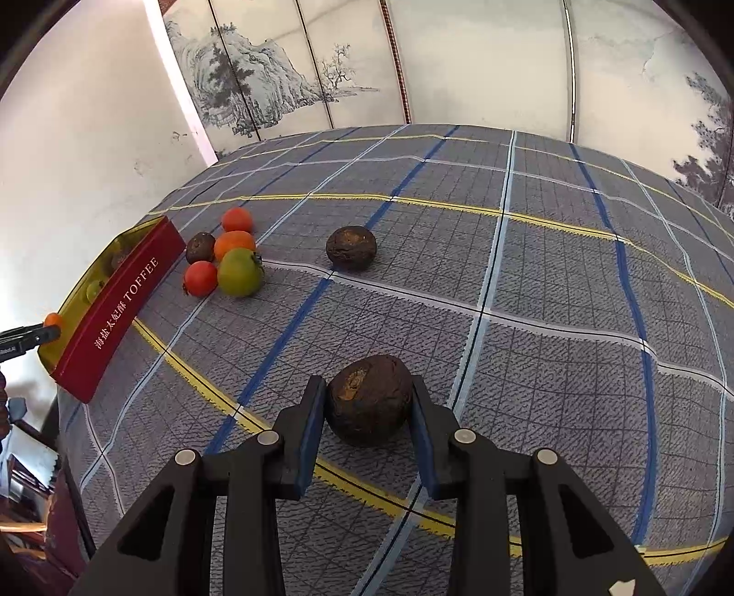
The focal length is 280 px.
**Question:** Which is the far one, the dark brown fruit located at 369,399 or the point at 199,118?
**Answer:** The point at 199,118

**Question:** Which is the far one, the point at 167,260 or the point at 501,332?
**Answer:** The point at 167,260

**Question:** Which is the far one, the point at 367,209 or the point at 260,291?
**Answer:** The point at 367,209

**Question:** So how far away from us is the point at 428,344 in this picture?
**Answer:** 144 mm

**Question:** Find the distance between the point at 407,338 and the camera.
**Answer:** 150 mm

